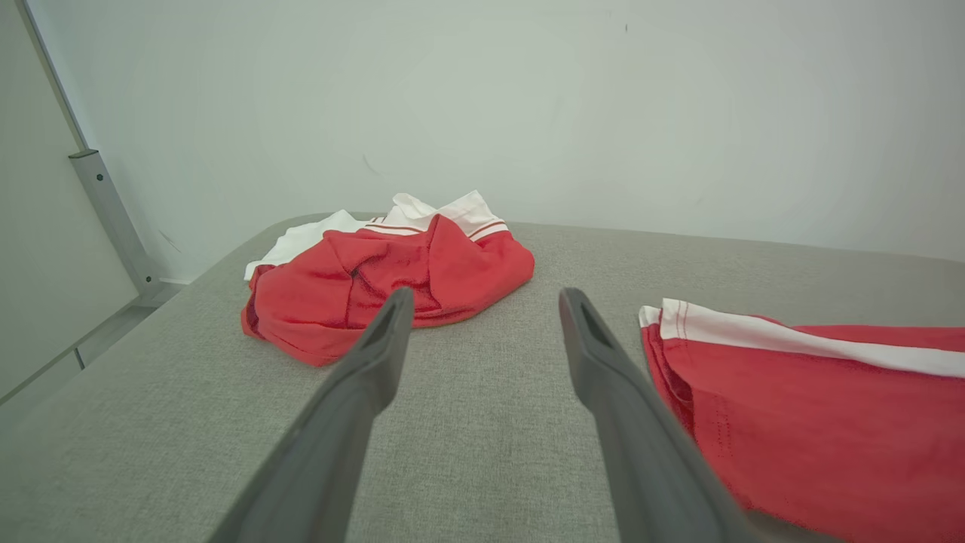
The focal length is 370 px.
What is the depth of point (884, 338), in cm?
26.1
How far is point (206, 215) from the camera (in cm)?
67.9
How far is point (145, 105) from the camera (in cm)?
58.6
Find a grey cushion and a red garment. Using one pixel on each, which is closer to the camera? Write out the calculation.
Grey cushion: at (132, 457), depth ≈ 19.2 cm
Red garment: at (320, 295), depth ≈ 24.8 cm
Comparison: 19.2 < 24.8
Closer to the camera: grey cushion
